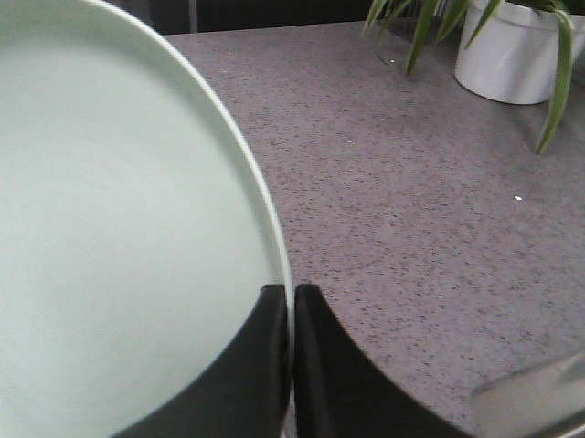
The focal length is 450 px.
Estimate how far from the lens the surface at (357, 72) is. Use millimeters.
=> 668 mm.
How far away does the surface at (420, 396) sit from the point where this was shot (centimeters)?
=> 30 cm.
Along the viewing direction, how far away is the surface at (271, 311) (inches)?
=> 4 in.
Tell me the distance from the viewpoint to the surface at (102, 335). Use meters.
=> 0.15 m.
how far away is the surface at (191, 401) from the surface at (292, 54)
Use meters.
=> 0.68 m.
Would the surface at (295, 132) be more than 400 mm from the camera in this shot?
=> Yes.
